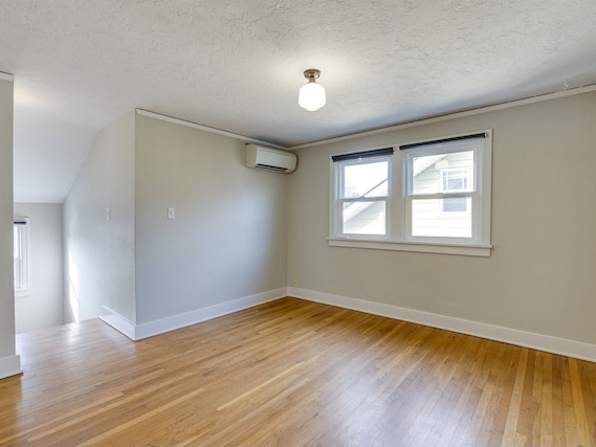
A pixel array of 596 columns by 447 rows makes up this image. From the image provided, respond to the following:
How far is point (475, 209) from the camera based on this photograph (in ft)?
10.5

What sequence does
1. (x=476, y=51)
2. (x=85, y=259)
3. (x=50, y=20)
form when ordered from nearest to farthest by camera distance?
(x=50, y=20)
(x=476, y=51)
(x=85, y=259)

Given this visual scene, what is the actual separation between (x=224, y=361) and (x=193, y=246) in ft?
4.70

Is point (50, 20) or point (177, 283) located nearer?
point (50, 20)

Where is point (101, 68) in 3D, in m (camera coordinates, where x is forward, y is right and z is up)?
(2.16, -1.45, 1.14)

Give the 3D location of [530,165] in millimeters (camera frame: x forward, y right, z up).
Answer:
(2903, 2155, 534)

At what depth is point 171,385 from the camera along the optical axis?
215 cm

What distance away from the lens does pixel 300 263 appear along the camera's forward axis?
463cm

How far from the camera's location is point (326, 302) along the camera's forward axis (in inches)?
170

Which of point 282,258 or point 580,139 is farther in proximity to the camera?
point 282,258

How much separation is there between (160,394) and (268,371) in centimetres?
79

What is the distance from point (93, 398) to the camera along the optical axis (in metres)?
1.97

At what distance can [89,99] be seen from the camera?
2.70m

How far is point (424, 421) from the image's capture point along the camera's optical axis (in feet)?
6.05

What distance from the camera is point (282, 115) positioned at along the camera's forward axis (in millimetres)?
3266

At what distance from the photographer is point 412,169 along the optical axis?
3628 mm

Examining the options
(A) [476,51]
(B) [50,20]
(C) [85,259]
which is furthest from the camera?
(C) [85,259]

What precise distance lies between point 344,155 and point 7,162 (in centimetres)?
346

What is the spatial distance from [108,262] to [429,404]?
3.44 m

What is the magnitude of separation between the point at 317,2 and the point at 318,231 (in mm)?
3125

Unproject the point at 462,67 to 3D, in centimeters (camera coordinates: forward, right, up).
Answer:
(229, 121, 115)

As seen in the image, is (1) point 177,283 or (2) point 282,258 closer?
(1) point 177,283

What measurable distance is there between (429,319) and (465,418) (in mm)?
1642
